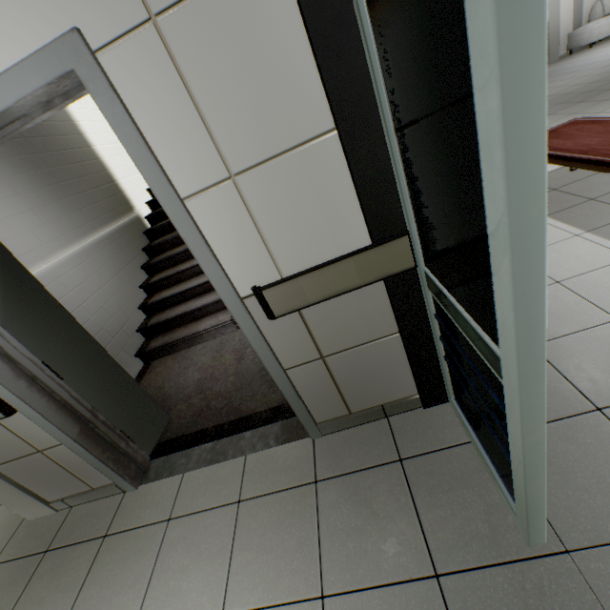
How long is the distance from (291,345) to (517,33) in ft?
4.59

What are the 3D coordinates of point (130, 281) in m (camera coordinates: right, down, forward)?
(-2.37, -0.32, 4.14)

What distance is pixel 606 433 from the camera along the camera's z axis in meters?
1.41

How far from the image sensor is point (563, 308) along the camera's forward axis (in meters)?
2.07

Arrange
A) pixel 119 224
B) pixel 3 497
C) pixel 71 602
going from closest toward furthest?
pixel 71 602, pixel 3 497, pixel 119 224

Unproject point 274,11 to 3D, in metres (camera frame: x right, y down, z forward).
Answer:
(-0.10, -0.91, 0.95)

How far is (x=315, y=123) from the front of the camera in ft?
3.64

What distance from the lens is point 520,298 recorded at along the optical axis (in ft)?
2.03

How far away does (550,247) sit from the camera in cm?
263

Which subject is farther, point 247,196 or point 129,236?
point 129,236

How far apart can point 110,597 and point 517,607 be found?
2010 mm

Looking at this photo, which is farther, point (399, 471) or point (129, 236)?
point (129, 236)

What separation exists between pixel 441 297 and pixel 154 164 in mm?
1215

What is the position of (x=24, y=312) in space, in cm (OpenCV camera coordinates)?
(-176, 4, 191)

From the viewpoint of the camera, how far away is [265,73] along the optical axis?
1031 mm

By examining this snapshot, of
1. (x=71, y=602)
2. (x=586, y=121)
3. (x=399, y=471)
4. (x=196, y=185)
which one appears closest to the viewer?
(x=196, y=185)

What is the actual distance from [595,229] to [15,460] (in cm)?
477

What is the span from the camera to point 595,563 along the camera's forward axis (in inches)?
43.8

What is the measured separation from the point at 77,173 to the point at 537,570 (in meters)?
5.41

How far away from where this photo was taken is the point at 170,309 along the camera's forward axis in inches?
160

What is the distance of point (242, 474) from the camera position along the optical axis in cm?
200

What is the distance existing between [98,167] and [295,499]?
495 cm

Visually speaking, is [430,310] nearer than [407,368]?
Yes
